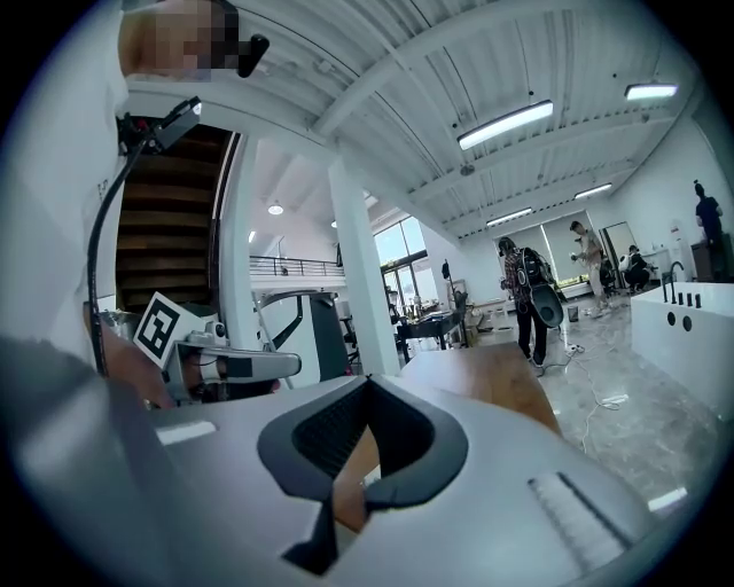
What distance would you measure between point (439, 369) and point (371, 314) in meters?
0.672

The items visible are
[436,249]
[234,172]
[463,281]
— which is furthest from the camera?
[436,249]

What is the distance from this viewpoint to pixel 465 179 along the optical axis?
215.0 cm

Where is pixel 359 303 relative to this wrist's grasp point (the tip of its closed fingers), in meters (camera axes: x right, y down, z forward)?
(-0.069, 0.049, 1.272)

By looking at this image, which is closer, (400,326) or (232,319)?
(232,319)

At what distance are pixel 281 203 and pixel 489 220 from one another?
649.9cm

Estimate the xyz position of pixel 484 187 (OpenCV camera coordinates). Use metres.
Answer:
(2.253, -2.015, 2.699)

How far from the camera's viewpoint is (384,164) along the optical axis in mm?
2055

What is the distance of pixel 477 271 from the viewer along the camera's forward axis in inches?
201.19

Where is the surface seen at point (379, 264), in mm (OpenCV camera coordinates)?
(87, -229, 1486)

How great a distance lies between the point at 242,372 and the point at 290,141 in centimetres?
185.3

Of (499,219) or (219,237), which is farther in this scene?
(499,219)

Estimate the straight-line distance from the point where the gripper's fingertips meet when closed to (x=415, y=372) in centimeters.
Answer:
82.2

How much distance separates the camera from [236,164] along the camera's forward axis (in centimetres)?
118.7

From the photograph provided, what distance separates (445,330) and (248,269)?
1.677 m

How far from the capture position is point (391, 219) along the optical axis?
7025mm

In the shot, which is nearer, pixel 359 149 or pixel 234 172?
pixel 234 172

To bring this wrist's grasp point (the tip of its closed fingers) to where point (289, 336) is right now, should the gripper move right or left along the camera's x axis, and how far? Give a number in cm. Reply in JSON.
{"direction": "left", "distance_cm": 62.1}

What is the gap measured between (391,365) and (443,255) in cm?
552.3

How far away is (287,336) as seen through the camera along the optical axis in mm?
1264

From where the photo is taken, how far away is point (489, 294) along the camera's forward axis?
488.7 cm

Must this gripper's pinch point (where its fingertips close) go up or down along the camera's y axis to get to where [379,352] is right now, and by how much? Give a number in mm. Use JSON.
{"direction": "down", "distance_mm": 418}

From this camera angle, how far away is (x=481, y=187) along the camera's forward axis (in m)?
2.712

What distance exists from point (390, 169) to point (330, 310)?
2106mm

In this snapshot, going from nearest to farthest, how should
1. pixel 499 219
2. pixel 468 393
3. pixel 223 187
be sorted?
pixel 468 393 → pixel 223 187 → pixel 499 219

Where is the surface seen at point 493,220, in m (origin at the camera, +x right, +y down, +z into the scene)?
(3.032, -1.702, 3.495)

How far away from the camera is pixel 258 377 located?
5.79 inches
